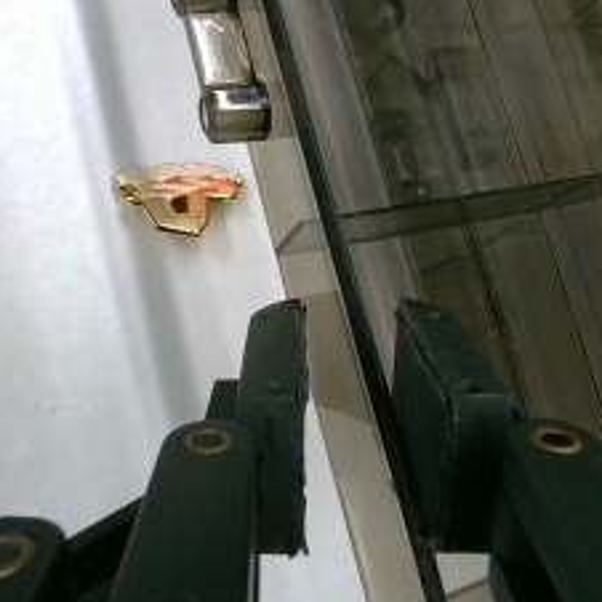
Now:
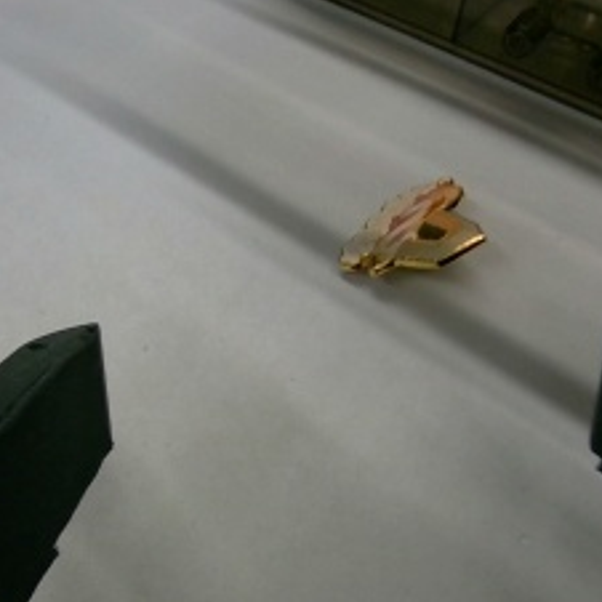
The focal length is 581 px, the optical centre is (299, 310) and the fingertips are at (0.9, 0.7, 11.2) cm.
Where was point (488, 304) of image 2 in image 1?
[184, 277]
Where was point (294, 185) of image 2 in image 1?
[146, 100]
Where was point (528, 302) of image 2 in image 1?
[210, 295]
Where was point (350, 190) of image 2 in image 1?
[179, 135]
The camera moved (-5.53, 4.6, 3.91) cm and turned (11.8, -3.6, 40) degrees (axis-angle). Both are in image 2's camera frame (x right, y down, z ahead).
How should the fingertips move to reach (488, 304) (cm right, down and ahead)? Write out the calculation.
Match in image 1: (184, 277)
Lens distortion: small
Corrected for the turn = (184, 277) rotated by (-11.8, 3.6, -40) degrees = (263, 458)
Shift in x = 263 - 488 = -225 px
Pixels from centre = 263 - 299 = -36 px
Depth = (focal length * move right - pixels from centre * move ahead) / shift = (581 * (-5.53) - (-36) * 3.91) / (-225) = (-3212.93 - (-140.76)) / (-225) = -3072.17 / (-225) = 13.7 cm
Right of the camera = (x - centre x) * depth / focal length = (488 - 299) * 13.7 / 581 = 4.5 cm
Down from the camera = (y - centre y) * depth / focal length = (304 - 310) * 13.7 / 581 = -0.1 cm
From the fingertips = (right, down, depth) - fingertips = (4.5, -0.1, 13.7) - (0.9, 0.7, 11.2) = (3.6, -0.8, 2.5) cm
Would the fingertips close on that exact spot? no
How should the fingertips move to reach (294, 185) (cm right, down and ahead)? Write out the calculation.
Match in image 1: (146, 100)
Lens distortion: small
Corrected for the turn = (146, 100) rotated by (-11.8, 3.6, -40) degrees = (131, 347)
Shift in x = 131 - 294 = -163 px
Pixels from centre = 131 - 299 = -168 px
Depth = (focal length * move right - pixels from centre * move ahead) / shift = (581 * (-5.53) - (-168) * 3.91) / (-163) = (-3212.93 - (-656.88)) / (-163) = -2556.05 / (-163) = 15.7 cm
Right of the camera = (x - centre x) * depth / focal length = (294 - 299) * 15.7 / 581 = -0.1 cm
Down from the camera = (y - centre y) * depth / focal length = (185 - 310) * 15.7 / 581 = -3.4 cm
From the fingertips = (right, down, depth) - fingertips = (-0.1, -3.4, 15.7) - (0.9, 0.7, 11.2) = (-1.0, -4.1, 4.5) cm
Would the fingertips close on that exact spot? no
